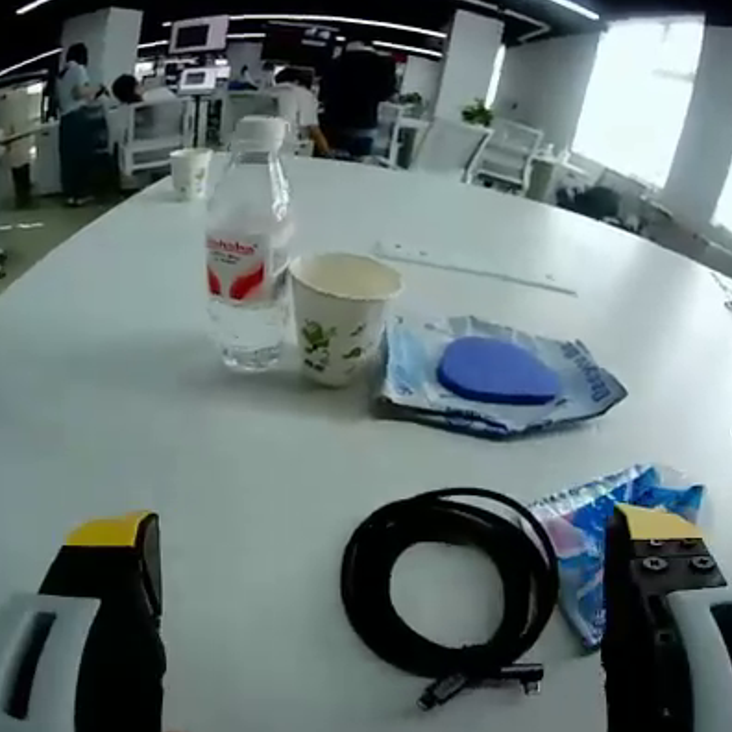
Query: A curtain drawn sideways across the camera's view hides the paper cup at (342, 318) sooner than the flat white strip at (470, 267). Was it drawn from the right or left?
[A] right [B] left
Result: [B]
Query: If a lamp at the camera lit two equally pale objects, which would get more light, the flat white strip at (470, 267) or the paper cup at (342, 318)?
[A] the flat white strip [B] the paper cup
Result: [B]
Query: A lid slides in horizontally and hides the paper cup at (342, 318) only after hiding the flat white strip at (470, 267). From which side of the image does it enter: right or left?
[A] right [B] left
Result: [A]
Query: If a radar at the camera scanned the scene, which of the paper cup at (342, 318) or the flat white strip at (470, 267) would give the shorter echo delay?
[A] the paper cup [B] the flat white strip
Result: [A]
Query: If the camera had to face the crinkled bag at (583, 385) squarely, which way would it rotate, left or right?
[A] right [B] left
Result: [A]
